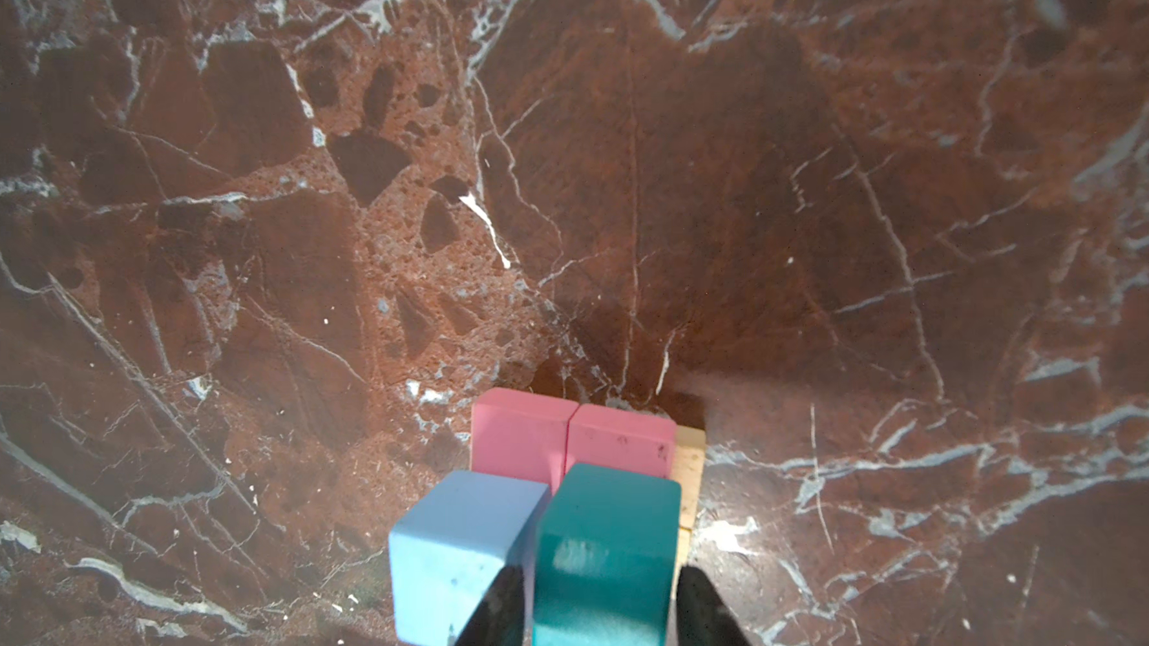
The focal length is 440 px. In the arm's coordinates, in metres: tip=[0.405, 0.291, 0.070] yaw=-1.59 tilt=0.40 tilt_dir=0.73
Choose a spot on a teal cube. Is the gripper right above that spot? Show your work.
Teal cube: at (608, 530)
Going straight down, the gripper lands at: (590, 587)
Offset right in the picture: about 0.003 m
Offset up in the picture: about 0.012 m
Picture right, in the arm's axes = (cos(yaw), sin(yaw)) = (cos(-1.59), sin(-1.59)) = (-0.019, -1.000)
Picture up, in the arm's axes = (-sin(yaw), cos(yaw)) = (1.000, -0.019)
Move = offset right * picture right + offset up * picture up = 0.003 * (-0.019, -1.000) + 0.012 * (1.000, -0.019) = (0.012, -0.003) m
New position = tip + move = (0.405, 0.291) + (0.012, -0.003) = (0.417, 0.288) m
Distance to move = sqrt(0.012^2 + (-0.003)^2) = 0.012 m
Lined up (within 0.02 m)? 0.012 < 0.02, so yes
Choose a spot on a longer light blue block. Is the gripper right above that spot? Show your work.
Longer light blue block: at (466, 532)
Going straight down, the gripper lands at: (590, 587)
Offset right in the picture: about -0.030 m
Offset up in the picture: about 0.007 m
Picture right, in the arm's axes = (cos(yaw), sin(yaw)) = (cos(-1.59), sin(-1.59)) = (-0.019, -1.000)
Picture up, in the arm's axes = (-sin(yaw), cos(yaw)) = (1.000, -0.019)
Move = offset right * picture right + offset up * picture up = -0.030 * (-0.019, -1.000) + 0.007 * (1.000, -0.019) = (0.008, 0.030) m
New position = tip + move = (0.405, 0.291) + (0.008, 0.030) = (0.413, 0.321) m
Distance to move = sqrt(0.008^2 + 0.030^2) = 0.031 m
Lined up (within 0.02 m)? 0.031 >= 0.02, so no
